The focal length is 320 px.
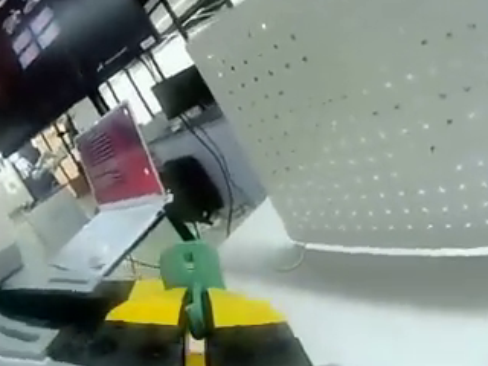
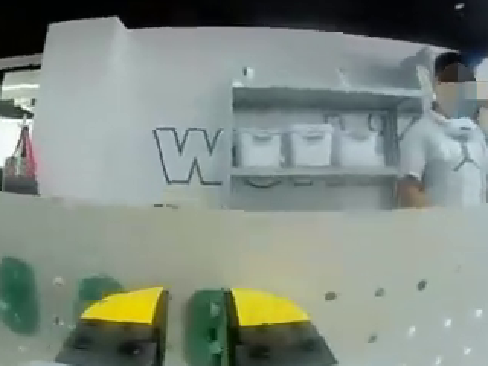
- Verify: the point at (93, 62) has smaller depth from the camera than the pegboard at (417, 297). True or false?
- false
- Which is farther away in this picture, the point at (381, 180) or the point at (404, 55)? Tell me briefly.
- The point at (404, 55).
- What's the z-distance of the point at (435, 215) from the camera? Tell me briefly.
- 5.7 inches.
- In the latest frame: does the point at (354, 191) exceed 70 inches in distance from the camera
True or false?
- true
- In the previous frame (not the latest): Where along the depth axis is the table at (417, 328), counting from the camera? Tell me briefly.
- Roughly 11.5 inches from the viewpoint.
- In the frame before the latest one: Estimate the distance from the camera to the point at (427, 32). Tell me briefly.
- The depth is 8.9 inches.
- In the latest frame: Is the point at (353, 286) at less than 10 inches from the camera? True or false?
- true
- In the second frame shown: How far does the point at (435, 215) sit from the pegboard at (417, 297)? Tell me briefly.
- The distance is about 1.7 inches.
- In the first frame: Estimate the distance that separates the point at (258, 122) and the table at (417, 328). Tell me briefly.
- 12.9 inches or so.
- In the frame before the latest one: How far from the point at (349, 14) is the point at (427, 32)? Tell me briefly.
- Around 3.0 inches.
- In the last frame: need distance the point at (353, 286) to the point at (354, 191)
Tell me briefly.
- Estimated: 93.8 inches.
